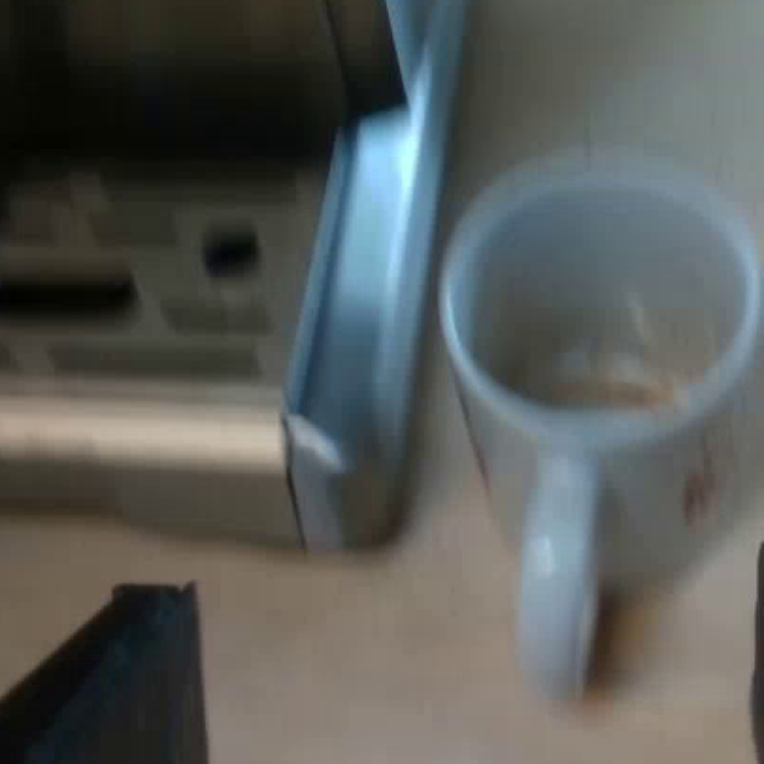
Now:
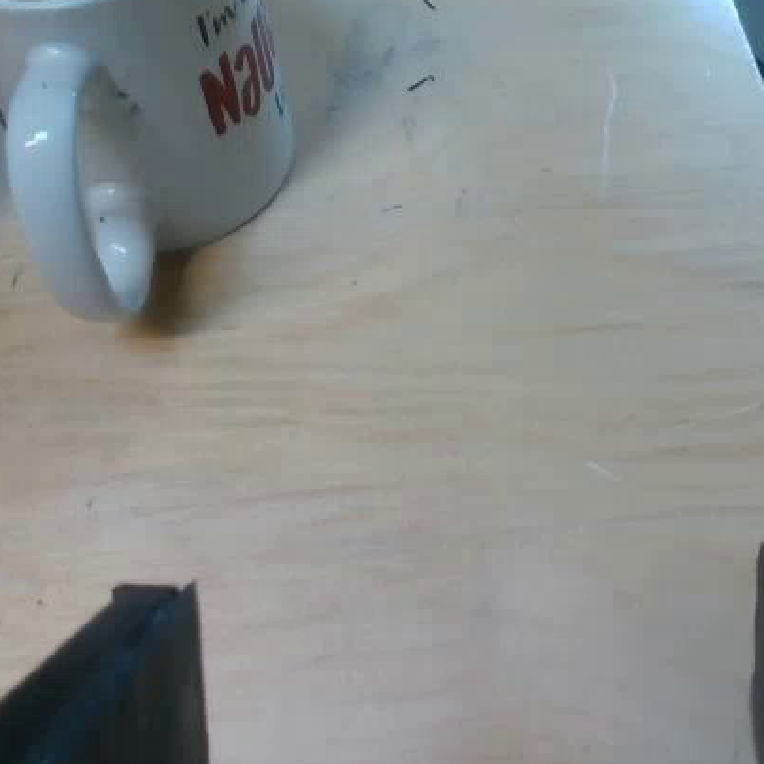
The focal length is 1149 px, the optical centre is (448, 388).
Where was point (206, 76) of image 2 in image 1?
[691, 476]
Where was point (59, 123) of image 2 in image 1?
[572, 555]
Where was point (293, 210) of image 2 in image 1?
[729, 563]
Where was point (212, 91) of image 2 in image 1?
[691, 487]
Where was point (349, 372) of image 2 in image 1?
out of view
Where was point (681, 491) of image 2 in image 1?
out of view
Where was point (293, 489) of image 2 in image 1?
out of view
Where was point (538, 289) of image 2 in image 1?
out of view
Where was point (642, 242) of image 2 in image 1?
out of view
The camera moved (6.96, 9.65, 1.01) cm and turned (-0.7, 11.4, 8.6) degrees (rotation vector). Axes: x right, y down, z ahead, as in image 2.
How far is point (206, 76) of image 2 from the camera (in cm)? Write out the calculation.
In image 1: (691, 476)
Lens distortion: small
Corrected for the turn = (691, 476) rotated by (0.7, -11.4, -8.6) degrees = (469, 441)
Parallax in y = 441 - 76 = 365 px
Pixels from centre = 441 - 388 = 53 px
Depth = (focal length * move down - pixels from centre * move ahead) / parallax = (1149 * 9.65 - 53 * 1.01) / 365 = (11087.85 - 53.53) / 365 = 11034.32 / 365 = 30.2 cm
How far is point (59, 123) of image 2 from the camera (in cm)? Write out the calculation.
In image 1: (572, 555)
Lens distortion: small
Corrected for the turn = (572, 555) rotated by (0.7, -11.4, -8.6) degrees = (366, 537)
Parallax in y = 537 - 123 = 414 px
Pixels from centre = 537 - 388 = 149 px
Depth = (focal length * move down - pixels from centre * move ahead) / parallax = (1149 * 9.65 - 149 * 1.01) / 414 = (11087.85 - 150.49) / 414 = 10937.36 / 414 = 26.4 cm
